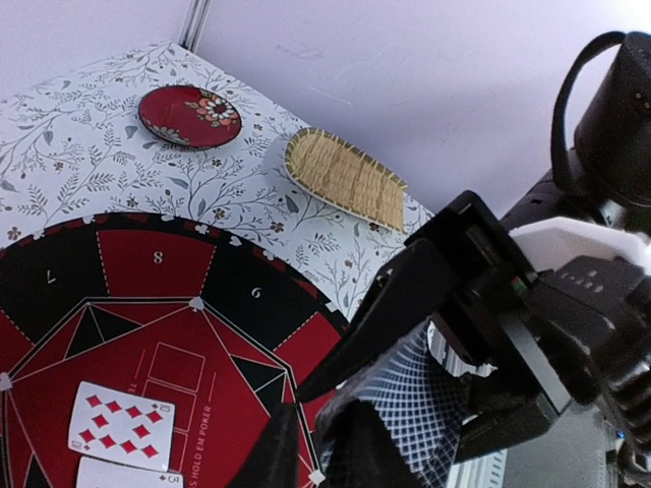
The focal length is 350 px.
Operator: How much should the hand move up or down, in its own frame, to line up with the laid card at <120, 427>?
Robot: Down 14.3 centimetres
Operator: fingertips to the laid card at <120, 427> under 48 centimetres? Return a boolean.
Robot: True
